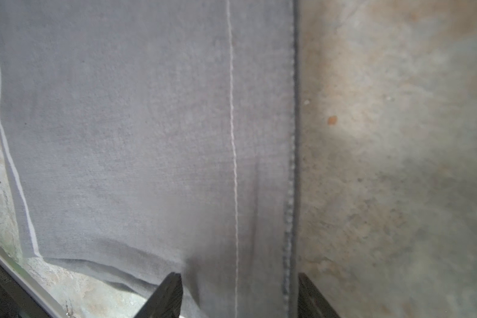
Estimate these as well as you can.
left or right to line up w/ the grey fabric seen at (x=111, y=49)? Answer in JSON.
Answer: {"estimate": "left"}
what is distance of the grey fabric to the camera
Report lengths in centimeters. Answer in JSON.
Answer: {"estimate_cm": 9.6}
